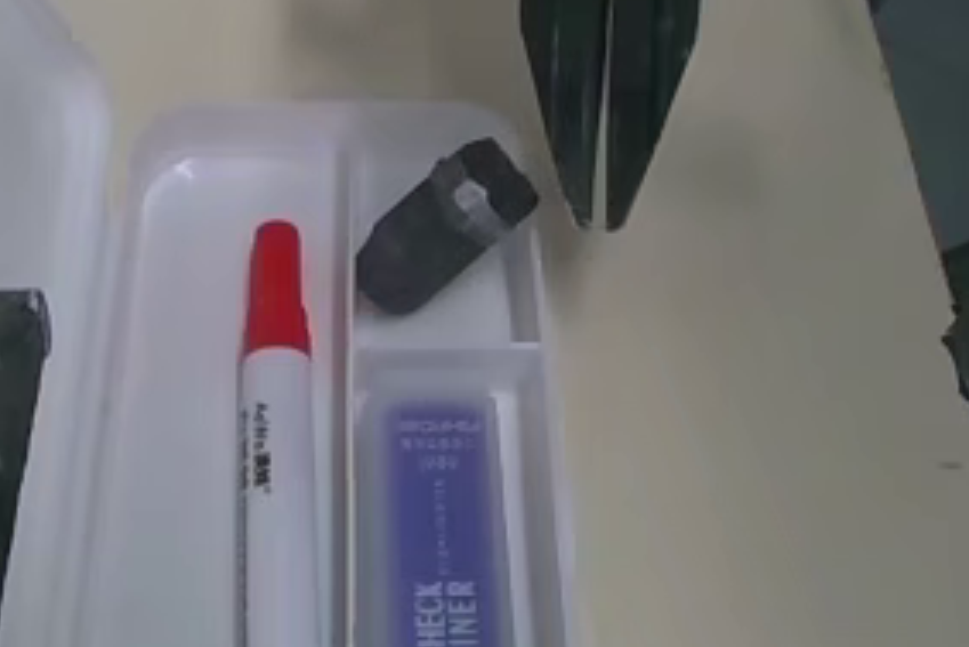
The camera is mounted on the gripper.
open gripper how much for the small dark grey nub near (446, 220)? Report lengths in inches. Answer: Just about 0.8 in.
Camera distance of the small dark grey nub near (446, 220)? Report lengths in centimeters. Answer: Approximately 27.4 cm.
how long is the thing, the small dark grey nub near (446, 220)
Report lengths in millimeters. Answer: Probably 41 mm.
